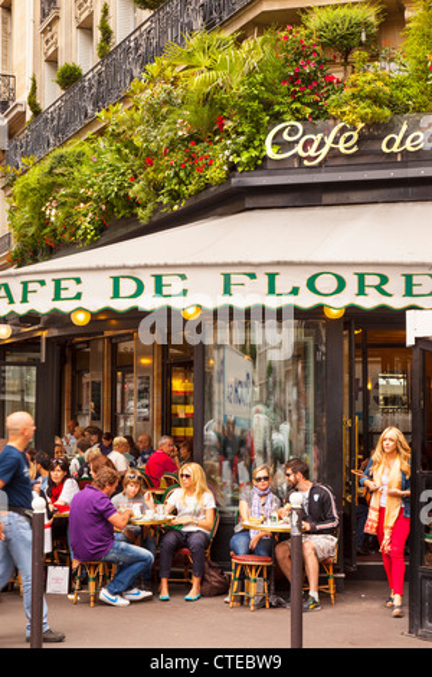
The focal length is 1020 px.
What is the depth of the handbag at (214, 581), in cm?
997.7
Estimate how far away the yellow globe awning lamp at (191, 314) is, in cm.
1076.2
